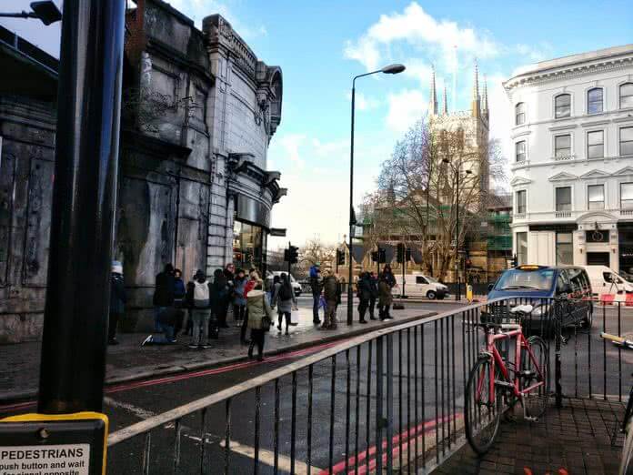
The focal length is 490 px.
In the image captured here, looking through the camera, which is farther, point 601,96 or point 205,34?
point 601,96

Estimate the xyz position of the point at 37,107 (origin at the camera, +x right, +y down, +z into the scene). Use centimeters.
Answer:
(-652, -303, 1137)

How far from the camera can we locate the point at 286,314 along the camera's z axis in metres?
14.0

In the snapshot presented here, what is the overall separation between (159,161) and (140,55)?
10.5ft

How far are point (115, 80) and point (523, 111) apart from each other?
4654 cm

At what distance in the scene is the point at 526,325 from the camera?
5.98 meters

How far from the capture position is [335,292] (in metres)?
15.4

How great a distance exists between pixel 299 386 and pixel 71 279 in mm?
6326

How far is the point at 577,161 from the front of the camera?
39.6 m

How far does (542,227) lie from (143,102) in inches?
1432

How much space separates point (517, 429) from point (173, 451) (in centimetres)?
441

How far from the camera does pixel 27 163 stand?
37.1 ft

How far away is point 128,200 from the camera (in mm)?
13914

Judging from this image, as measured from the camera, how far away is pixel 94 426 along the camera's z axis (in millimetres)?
1474

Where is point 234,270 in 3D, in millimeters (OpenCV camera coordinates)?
(-3055, 1232, 18047)

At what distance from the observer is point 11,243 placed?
10977 mm

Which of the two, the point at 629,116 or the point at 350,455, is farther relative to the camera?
the point at 629,116

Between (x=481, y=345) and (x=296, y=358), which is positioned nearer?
(x=481, y=345)

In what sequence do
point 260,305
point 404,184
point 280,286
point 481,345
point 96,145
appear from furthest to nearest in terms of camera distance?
point 404,184 → point 280,286 → point 260,305 → point 481,345 → point 96,145

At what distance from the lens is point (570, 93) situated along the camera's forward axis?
40344 mm

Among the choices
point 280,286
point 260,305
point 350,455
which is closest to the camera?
point 350,455

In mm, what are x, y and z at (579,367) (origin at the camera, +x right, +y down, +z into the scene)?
(4900, 2412, 9047)

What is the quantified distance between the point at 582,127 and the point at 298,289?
2645cm
